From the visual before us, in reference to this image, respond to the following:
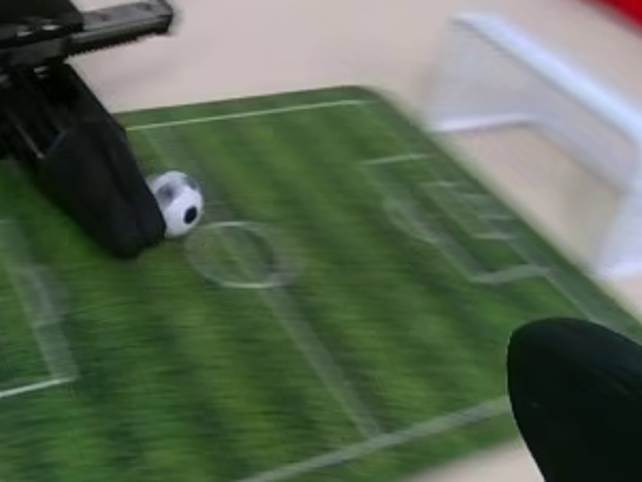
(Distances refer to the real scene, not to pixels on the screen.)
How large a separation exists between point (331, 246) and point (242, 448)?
10.0cm

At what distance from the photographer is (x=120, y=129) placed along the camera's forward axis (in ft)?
0.934

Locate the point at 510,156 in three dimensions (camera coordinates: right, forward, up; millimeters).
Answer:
(80, 384, 36)

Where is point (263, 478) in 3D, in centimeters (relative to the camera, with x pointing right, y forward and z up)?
(-1.5, 21.7, -6.2)

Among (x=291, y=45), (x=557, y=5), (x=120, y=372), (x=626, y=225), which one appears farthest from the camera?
(x=557, y=5)

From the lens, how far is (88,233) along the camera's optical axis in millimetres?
277

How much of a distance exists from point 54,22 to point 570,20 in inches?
13.77

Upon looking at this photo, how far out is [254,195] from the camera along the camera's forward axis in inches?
12.69

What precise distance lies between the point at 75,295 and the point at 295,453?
0.284 ft

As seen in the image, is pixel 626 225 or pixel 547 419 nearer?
pixel 547 419

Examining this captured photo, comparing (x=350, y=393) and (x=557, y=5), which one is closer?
(x=350, y=393)

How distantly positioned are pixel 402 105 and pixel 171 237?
0.157 metres

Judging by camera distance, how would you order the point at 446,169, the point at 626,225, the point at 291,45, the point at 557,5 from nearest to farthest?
the point at 626,225 < the point at 446,169 < the point at 291,45 < the point at 557,5

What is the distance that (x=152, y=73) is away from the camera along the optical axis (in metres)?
0.385

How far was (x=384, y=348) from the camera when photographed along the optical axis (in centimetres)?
26.8

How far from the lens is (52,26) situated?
27.4cm

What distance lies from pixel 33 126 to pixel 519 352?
21.6 cm

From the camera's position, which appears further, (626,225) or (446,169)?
(446,169)

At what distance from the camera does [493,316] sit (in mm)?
291

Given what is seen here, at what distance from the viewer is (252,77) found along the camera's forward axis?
1.307 feet

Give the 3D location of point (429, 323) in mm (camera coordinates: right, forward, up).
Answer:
(34, 282, -27)

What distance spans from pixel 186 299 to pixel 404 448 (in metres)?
0.082

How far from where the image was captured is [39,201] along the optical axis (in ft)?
0.957
